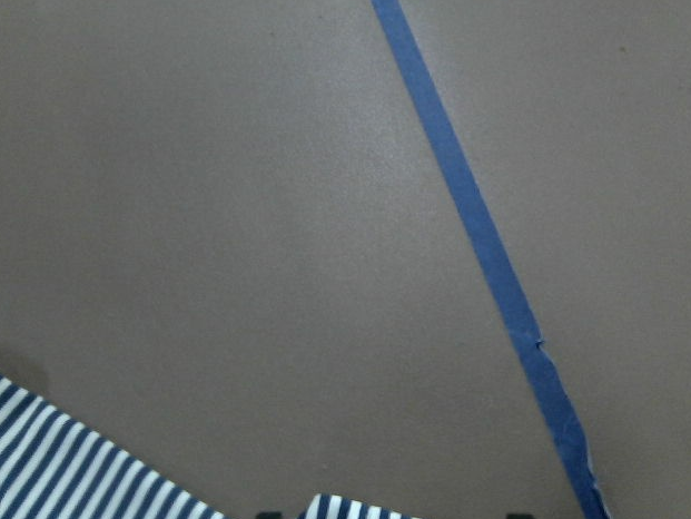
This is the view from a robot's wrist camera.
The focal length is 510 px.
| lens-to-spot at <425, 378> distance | 17 cm |
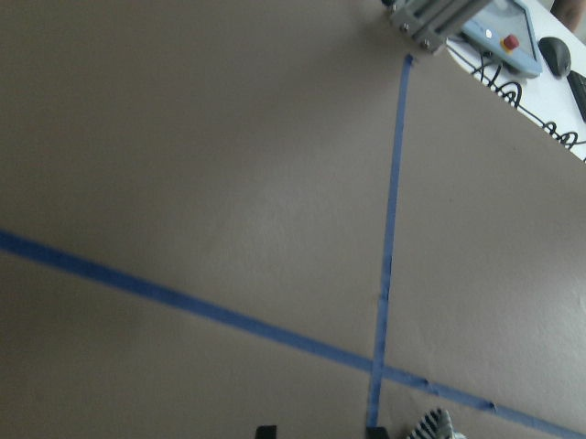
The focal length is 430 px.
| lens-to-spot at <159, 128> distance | 28 cm |
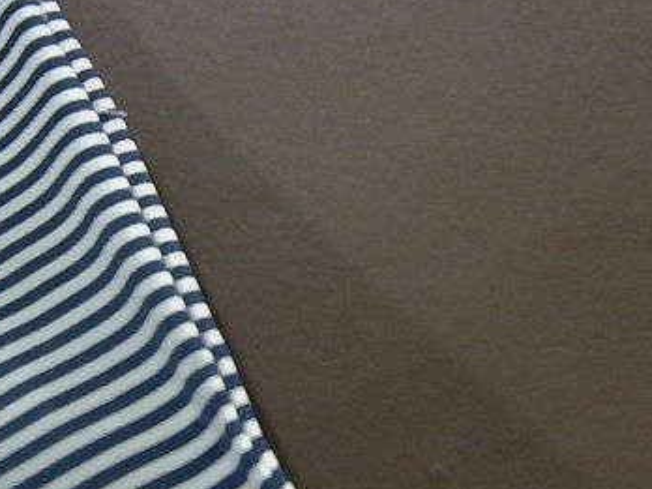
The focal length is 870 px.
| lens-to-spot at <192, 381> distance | 19 cm |
